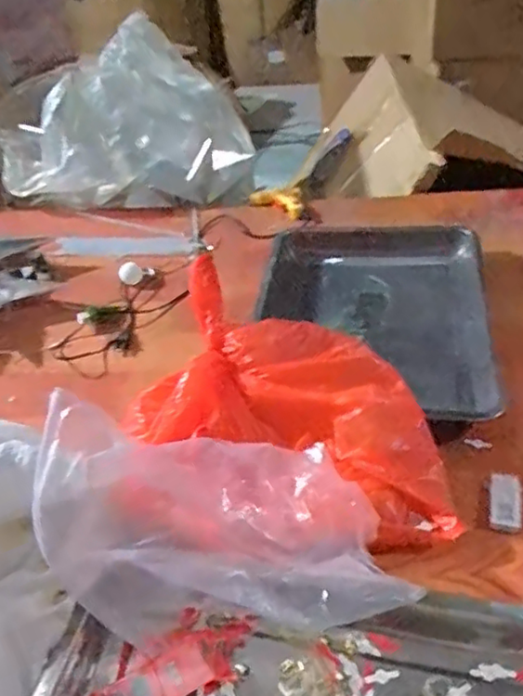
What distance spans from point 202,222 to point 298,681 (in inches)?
34.52

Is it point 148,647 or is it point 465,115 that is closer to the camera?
point 148,647

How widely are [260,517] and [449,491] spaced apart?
20.5 centimetres

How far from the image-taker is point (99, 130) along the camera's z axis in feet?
4.065

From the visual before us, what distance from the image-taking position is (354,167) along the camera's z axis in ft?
4.905

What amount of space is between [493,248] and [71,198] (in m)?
0.895

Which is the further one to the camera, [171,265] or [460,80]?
[460,80]

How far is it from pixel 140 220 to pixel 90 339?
0.383m

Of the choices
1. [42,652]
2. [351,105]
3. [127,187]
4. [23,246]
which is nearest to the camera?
[42,652]

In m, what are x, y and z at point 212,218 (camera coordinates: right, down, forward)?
(-0.096, -0.253, 1.222)

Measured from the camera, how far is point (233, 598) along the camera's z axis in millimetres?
567

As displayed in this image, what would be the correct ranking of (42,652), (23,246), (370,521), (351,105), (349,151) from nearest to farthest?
(42,652) < (370,521) < (23,246) < (349,151) < (351,105)

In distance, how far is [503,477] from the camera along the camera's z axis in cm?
69.8

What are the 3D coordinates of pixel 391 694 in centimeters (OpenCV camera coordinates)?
(11.5, 30.6, 54.9)

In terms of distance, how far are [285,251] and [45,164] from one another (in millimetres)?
624

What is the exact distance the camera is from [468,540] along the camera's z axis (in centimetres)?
64.3

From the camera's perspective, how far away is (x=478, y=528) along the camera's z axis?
0.652 m

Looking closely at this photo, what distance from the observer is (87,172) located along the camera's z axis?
134.9 cm

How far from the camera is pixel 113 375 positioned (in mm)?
947

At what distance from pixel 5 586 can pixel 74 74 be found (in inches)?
37.78

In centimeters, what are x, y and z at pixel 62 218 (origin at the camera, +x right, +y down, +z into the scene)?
(-44.4, -29.0, 140.4)

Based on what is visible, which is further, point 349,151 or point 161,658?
point 349,151

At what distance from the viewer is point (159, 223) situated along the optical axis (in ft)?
4.175
